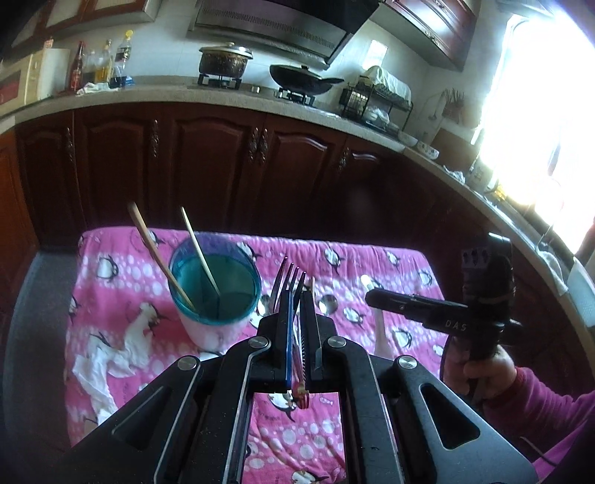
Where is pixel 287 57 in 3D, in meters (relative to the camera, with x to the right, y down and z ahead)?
(-0.039, -1.118, 1.041)

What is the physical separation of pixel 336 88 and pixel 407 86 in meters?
0.53

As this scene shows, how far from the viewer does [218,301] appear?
28.8 cm

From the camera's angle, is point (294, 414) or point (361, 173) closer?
point (294, 414)

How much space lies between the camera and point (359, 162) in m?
1.09

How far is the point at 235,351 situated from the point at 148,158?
0.92 m

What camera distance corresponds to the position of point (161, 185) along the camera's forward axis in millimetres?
817

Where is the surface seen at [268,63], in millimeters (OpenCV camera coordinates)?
(-151, -1065, 1047)

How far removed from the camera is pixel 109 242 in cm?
33.3

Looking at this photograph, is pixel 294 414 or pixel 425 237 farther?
pixel 425 237

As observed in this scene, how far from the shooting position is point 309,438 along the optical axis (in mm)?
236

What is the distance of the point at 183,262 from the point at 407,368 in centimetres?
28.7

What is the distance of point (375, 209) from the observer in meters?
1.35

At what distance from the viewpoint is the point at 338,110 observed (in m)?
1.40

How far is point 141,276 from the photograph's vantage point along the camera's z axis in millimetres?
335

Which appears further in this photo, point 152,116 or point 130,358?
point 152,116

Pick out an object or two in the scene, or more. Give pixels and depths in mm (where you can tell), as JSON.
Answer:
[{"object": "metal fork", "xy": [288, 277]}, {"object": "pot", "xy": [223, 61], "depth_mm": 697}, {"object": "crumpled white tissue", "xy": [111, 353], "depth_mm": 216}, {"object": "blue-rimmed white cup", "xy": [211, 293], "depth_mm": 307}]

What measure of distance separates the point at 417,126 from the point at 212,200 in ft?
5.41
